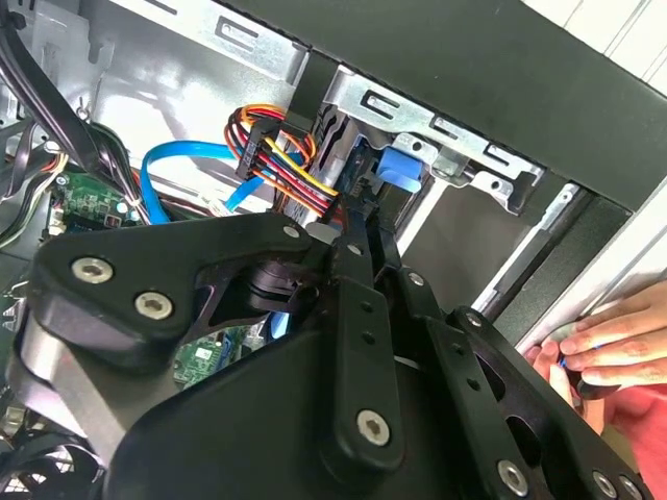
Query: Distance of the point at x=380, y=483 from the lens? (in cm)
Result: About 6.1 centimeters.
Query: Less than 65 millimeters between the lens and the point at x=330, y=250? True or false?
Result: False.
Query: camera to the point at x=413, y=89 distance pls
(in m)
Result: About 0.126 meters.
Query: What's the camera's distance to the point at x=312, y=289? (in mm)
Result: About 112 millimeters.
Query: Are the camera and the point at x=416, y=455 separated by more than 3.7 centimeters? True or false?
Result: True.
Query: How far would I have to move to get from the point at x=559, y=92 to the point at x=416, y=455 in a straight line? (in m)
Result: About 0.118 meters.
